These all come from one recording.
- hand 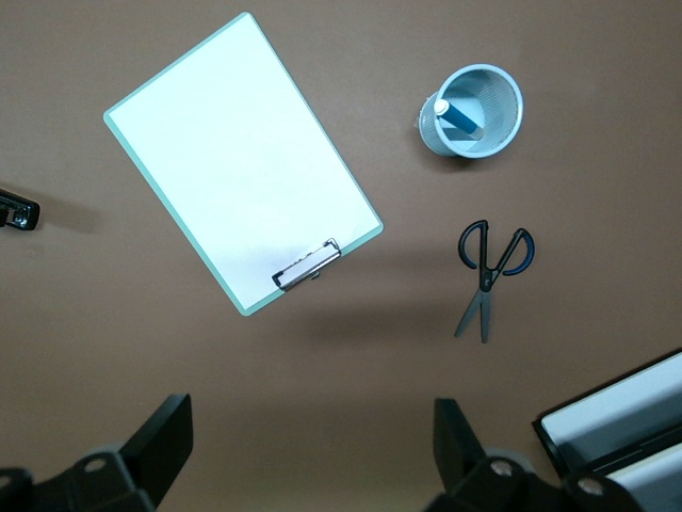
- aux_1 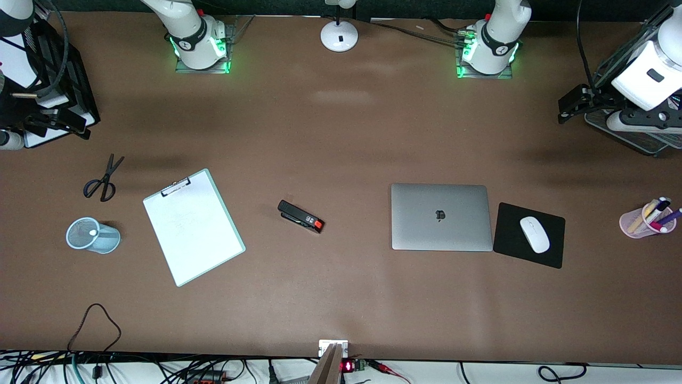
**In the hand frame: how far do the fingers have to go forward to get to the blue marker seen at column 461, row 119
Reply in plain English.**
The along-axis distance from the fingertips to the blue marker seen at column 461, row 119 works out to 0.299 m.

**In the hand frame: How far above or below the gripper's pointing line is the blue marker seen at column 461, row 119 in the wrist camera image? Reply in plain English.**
For the arm to point straight at the blue marker seen at column 461, row 119, its up/down shift in the gripper's own frame is 0.176 m up.

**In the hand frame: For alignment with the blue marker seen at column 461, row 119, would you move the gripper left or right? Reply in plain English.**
Aligning the TCP with the blue marker seen at column 461, row 119 requires a shift to the right.

